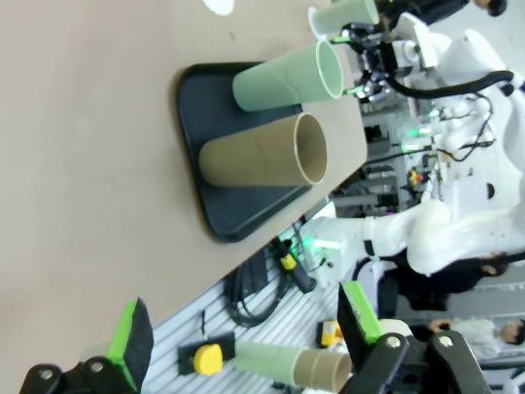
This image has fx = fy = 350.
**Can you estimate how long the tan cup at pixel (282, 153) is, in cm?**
My estimate is 16.7 centimetres.

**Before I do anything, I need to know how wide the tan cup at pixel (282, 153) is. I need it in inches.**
I'd say 2.8 inches.

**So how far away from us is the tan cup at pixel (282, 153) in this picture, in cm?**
It's 38.4 centimetres away.

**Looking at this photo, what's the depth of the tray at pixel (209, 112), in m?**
0.514 metres from the camera.

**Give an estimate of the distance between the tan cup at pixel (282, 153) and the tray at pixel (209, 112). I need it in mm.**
Roughly 168 millimetres in a straight line.

